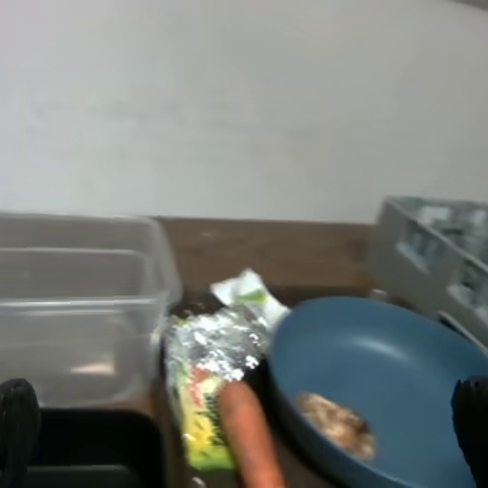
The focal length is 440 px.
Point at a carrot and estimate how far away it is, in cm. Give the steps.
Location: (241, 415)
Edges: (227, 443), (267, 431)
Apparent span = √((267 - 227)² + (443 - 431)²) = 42 px
Real span ≈ 2.8 cm
Depth = focal length × real span / apparent span = 440 × 2.8 / 42 = 29.3 cm
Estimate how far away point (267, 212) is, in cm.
69.6
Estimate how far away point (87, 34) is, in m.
0.511
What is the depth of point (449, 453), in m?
0.336
